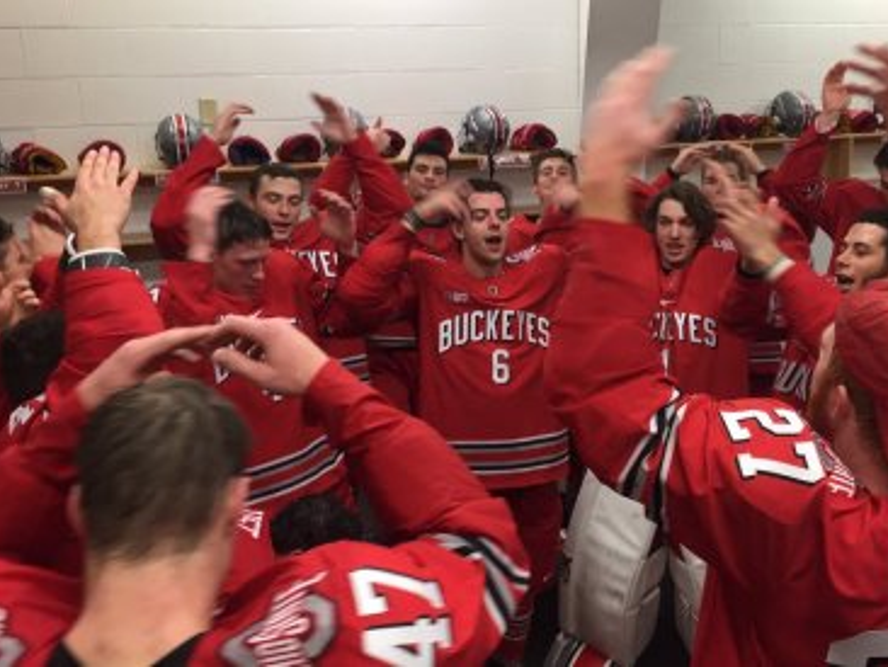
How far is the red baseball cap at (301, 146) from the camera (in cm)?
520.9
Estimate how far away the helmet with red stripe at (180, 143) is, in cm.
485.5
